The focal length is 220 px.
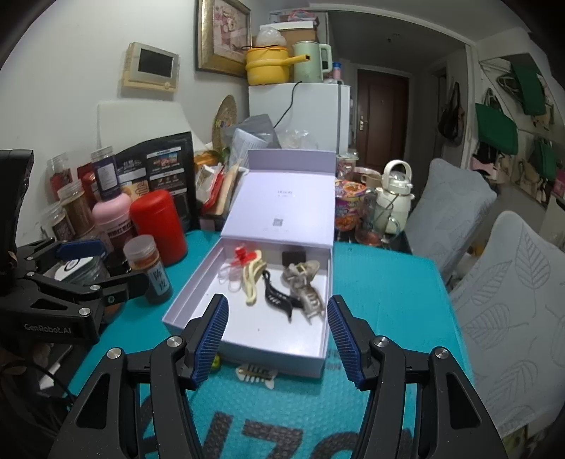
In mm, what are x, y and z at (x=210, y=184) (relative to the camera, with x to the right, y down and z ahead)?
(-173, -146, 527)

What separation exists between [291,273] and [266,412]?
0.23m

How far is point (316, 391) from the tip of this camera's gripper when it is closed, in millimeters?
188

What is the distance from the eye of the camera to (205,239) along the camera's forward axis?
0.51m

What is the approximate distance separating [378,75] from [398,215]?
11.899ft

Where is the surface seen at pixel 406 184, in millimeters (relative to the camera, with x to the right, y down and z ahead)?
(321, -140, 463)

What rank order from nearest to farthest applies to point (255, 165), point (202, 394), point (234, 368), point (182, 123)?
point (202, 394), point (234, 368), point (255, 165), point (182, 123)

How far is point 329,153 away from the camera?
1.577 feet

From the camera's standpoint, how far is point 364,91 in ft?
9.21

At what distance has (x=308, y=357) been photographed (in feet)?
0.71

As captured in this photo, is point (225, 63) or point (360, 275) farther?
point (225, 63)

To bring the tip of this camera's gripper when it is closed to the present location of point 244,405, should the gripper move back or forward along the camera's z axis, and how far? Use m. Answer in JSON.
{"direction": "forward", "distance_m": 0.081}

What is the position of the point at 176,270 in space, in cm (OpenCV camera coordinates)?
(-21.8, 6.3, 42.9)

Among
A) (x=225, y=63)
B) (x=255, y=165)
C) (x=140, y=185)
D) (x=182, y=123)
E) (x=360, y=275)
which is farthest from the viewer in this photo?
(x=225, y=63)

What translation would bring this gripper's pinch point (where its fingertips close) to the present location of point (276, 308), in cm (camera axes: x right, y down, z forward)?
(-0.3, 7.4, 21.5)

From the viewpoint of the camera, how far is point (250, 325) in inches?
12.50

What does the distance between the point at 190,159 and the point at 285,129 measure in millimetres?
680

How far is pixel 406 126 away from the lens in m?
2.81

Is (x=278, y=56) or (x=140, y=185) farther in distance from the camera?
(x=278, y=56)

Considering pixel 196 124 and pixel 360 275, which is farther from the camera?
pixel 196 124

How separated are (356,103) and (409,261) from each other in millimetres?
3638

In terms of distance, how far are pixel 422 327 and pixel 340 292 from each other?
0.16 meters

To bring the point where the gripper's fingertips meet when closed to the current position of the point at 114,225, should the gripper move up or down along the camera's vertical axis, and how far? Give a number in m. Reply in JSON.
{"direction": "up", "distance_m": 0.070}

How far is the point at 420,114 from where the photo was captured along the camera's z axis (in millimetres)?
2371

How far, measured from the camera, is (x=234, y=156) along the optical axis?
0.64 metres

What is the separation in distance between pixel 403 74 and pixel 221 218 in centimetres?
386.5

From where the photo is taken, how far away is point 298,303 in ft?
1.10
